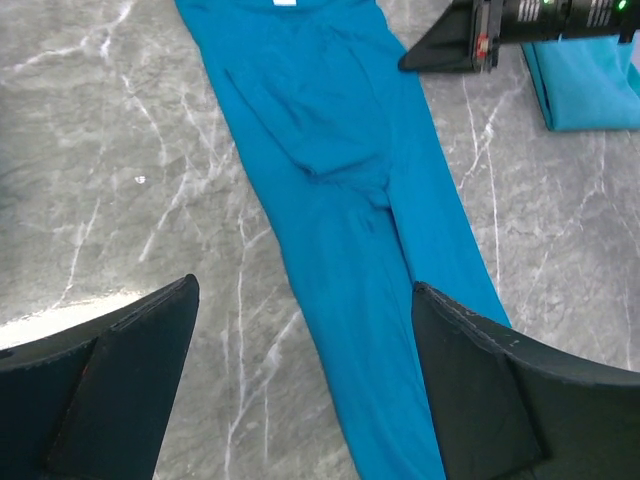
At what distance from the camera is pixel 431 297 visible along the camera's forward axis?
4.88 inches

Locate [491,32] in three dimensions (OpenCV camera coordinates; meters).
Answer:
(0.162, -0.197, 0.362)

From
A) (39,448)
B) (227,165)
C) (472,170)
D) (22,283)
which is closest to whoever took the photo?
(39,448)

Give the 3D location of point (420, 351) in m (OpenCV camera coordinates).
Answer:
(0.035, 0.038, 0.135)

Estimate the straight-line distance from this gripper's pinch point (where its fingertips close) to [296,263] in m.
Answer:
0.198

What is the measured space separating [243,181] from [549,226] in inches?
15.38

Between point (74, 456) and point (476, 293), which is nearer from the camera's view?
point (74, 456)

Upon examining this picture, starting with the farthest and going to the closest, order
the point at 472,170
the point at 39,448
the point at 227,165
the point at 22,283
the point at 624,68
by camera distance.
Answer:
the point at 624,68, the point at 472,170, the point at 227,165, the point at 22,283, the point at 39,448

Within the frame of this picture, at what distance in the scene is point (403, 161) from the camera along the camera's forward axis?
1.340ft

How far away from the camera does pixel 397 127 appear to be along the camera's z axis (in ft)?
1.362

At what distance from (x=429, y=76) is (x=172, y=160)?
1.055ft

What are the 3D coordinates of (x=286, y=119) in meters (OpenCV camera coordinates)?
(-0.031, -0.117, 0.373)

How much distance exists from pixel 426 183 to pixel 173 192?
25.5 centimetres

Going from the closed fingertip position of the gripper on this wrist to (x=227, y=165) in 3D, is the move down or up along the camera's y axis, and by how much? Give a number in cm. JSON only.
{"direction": "up", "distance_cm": 8.6}

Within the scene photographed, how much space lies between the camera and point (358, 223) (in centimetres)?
37.4

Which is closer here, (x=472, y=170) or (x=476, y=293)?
(x=476, y=293)

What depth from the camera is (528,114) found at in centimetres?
52.9

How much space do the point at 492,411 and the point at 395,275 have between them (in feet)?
0.994

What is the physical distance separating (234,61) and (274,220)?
0.158 m

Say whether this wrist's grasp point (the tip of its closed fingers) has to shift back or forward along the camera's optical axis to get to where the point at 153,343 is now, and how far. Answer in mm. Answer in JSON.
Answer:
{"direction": "back", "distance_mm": 39}

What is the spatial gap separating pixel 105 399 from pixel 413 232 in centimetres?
34.9

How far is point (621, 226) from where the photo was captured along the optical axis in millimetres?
556

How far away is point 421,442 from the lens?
34.9 centimetres

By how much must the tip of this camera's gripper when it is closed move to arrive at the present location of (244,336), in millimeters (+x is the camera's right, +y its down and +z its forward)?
(-55, 59, 170)

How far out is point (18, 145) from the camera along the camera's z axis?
0.287 meters

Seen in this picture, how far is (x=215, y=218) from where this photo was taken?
0.332m

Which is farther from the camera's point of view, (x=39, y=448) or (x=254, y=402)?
(x=254, y=402)
